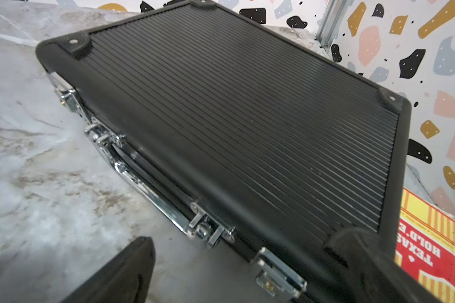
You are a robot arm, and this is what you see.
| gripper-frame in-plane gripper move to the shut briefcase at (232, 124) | 0.6 in left, 1.0 in up |
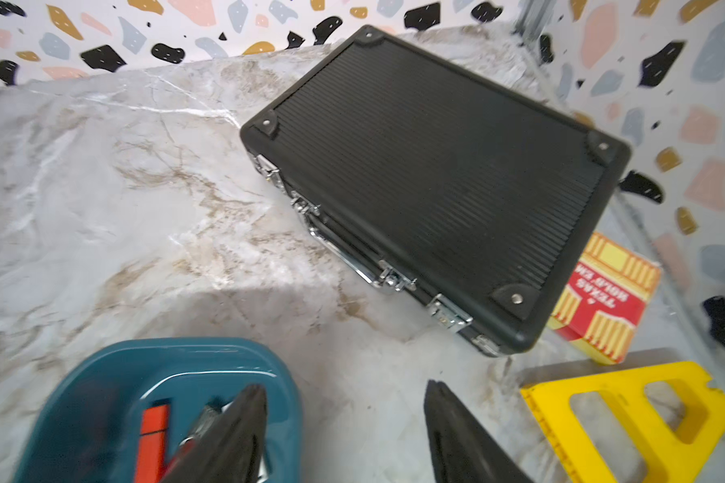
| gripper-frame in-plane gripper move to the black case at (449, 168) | 3.3 in right, 1.5 in up |
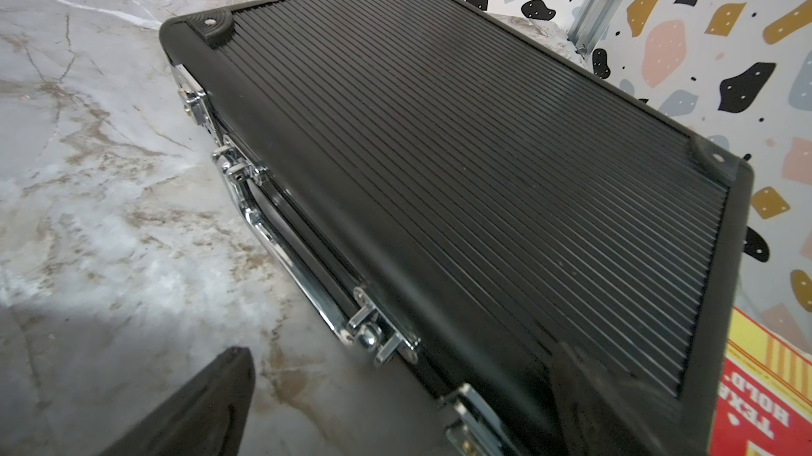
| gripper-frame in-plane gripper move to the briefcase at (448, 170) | 0.7 in right, 1.1 in up |
